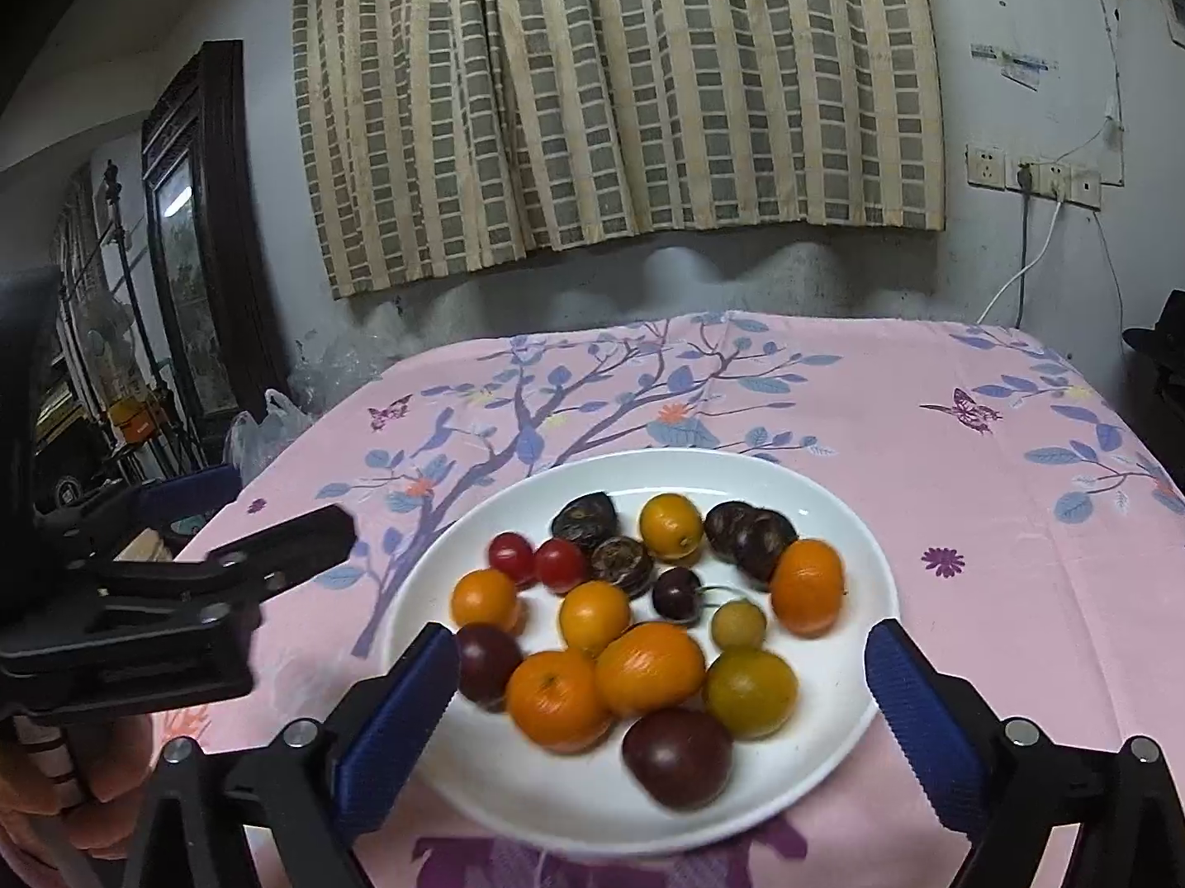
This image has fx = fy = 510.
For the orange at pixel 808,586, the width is 0.036 metres.
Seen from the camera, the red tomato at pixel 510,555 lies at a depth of 0.276 metres.
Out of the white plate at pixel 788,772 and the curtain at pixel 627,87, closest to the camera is the white plate.
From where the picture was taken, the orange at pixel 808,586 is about 0.218 metres away.
